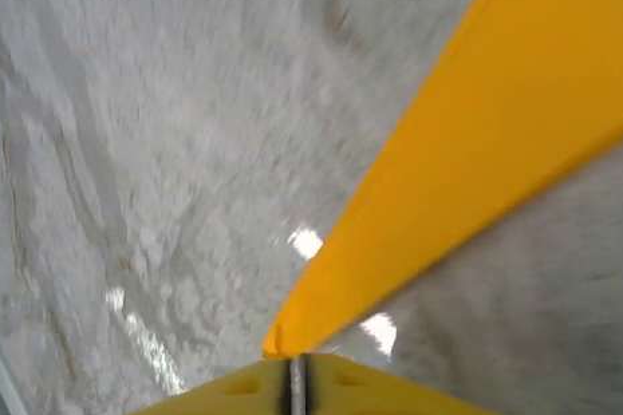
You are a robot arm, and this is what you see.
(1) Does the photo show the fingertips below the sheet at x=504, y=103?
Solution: yes
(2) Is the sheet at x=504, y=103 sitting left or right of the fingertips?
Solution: right
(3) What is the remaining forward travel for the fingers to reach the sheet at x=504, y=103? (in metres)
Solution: 0.023
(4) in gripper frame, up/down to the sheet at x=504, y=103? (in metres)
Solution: up: 0.044
